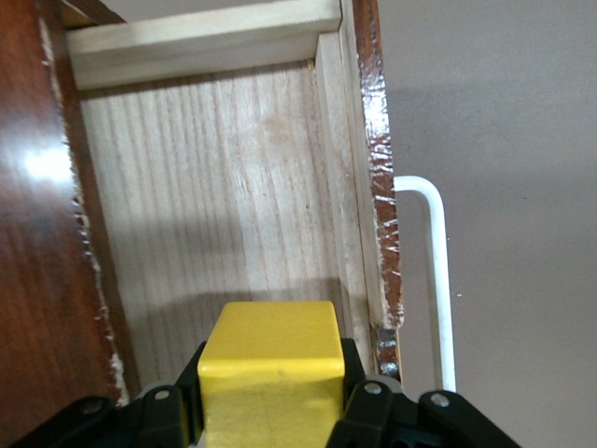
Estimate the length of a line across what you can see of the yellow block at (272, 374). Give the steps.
True size ≈ 4.9 cm
Edges: (199, 374), (343, 374)
Size in pixels = 343 − 199 = 144 px
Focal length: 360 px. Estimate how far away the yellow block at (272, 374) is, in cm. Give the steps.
Depth = focal length × true size ÷ size in pixels = 360 × 4.9 ÷ 144 = 12.3 cm
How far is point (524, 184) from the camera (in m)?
0.32
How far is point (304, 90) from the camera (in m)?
0.20
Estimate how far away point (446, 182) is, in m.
0.32
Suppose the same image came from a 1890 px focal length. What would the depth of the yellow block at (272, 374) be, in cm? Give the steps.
Depth = focal length × true size ÷ size in pixels = 1890 × 4.9 ÷ 144 = 64.3 cm
